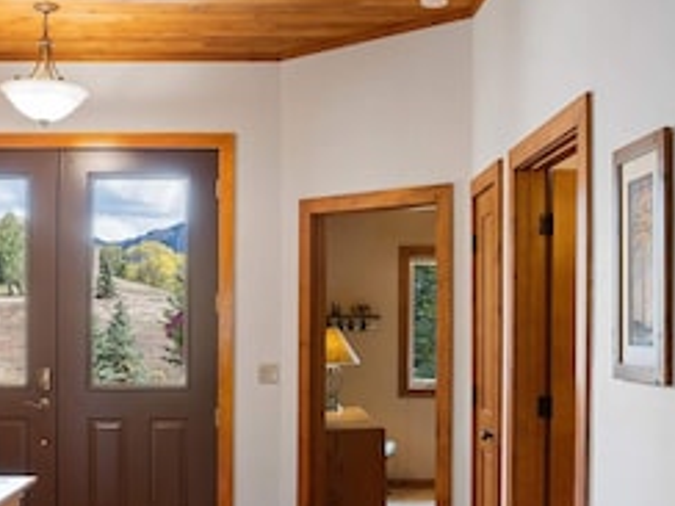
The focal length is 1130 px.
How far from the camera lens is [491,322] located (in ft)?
16.2

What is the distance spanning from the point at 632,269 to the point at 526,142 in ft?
4.20

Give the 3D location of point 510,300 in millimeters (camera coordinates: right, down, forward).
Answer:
(674, 189, 4479)

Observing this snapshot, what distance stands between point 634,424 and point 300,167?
11.2 ft

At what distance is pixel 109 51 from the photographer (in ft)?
19.8

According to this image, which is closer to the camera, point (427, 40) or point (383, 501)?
point (427, 40)

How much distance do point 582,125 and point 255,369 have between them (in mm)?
3015

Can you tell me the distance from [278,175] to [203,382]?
120 cm

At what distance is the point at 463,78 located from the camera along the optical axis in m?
5.50

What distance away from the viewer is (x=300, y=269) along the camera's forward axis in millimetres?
6094

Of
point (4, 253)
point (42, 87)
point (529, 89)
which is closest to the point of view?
point (529, 89)

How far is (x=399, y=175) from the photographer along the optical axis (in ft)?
18.6

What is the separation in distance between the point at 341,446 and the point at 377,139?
74.5 inches

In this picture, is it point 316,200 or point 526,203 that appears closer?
point 526,203

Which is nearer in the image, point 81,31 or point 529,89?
point 529,89

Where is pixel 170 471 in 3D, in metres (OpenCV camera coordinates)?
(-0.91, 1.19, 6.04)

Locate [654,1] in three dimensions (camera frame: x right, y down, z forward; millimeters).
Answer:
(782, -619, 2911)

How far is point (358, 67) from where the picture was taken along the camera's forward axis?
5.93 m

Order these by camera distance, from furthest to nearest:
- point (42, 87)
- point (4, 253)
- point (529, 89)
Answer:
point (4, 253)
point (42, 87)
point (529, 89)

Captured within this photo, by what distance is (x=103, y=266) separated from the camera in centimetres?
611

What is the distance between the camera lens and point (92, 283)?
6.08 meters

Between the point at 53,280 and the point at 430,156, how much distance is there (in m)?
2.13

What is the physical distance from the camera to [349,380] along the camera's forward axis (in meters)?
9.49
